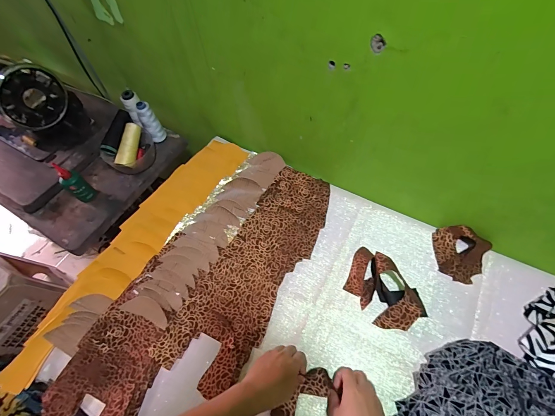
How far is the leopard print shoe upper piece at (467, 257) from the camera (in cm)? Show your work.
Edge pixels: (432, 246), (492, 246)
Physical size ≈ 11.5 cm
Size in the image = 492 - 432 = 60 px
Focal length ≈ 290 px
Depth = focal length · physical size / size in the image = 290 · 11.5 / 60 = 55.6 cm
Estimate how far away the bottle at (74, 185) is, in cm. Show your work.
Edge pixels: (50, 163), (95, 197)
Physical size ≈ 12.9 cm
Size in the image = √((95 - 50)² + (197 - 163)²) = 56 px
Depth = focal length · physical size / size in the image = 290 · 12.9 / 56 = 66.8 cm
